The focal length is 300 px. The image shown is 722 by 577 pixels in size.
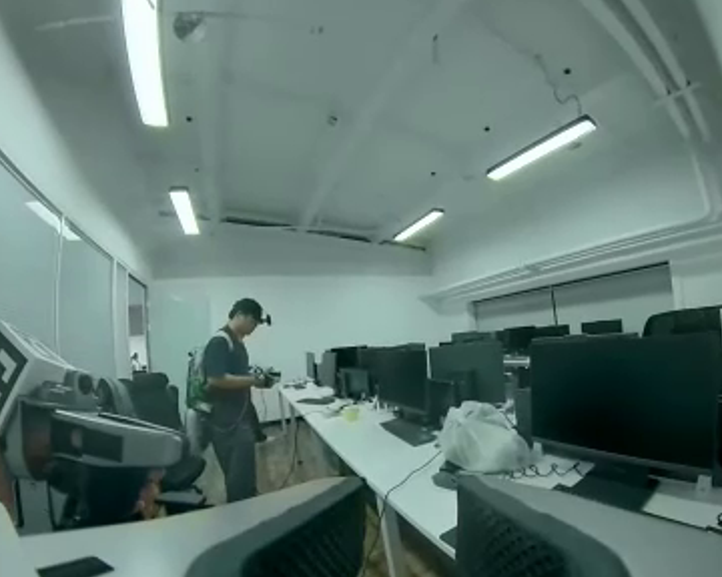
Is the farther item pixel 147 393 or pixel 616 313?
pixel 616 313

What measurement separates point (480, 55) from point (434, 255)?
435.5 cm

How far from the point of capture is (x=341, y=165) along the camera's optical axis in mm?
3855

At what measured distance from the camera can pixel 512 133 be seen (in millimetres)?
3123

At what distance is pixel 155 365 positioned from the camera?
4.178 metres

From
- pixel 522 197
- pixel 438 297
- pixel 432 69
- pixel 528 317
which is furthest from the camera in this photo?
pixel 438 297

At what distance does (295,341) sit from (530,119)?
4.618 metres

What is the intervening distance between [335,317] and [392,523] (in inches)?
179.94

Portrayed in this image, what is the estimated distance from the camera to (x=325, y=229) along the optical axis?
5.924 meters

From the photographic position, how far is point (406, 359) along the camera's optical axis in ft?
5.298

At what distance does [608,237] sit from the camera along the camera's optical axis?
9.349 ft

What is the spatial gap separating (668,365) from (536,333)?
396.7cm

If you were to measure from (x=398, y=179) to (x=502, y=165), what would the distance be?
5.945ft

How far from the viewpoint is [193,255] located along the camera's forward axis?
16.203 feet

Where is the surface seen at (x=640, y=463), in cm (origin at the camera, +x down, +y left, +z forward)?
(42.1, -67.4, 46.9)

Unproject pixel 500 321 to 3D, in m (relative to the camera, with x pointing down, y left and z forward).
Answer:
(0.574, -2.535, 5.123)

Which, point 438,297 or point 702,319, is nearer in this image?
point 702,319

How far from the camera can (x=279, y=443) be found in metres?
3.835

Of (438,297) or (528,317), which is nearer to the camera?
(528,317)

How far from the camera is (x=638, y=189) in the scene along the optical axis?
97.20 inches

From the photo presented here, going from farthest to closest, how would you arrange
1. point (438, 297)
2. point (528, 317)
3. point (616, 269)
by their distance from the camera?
point (438, 297)
point (528, 317)
point (616, 269)

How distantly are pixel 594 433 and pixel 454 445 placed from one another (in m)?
0.489

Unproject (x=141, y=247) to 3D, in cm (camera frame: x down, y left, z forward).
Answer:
(-73.7, 359.7, 463.0)
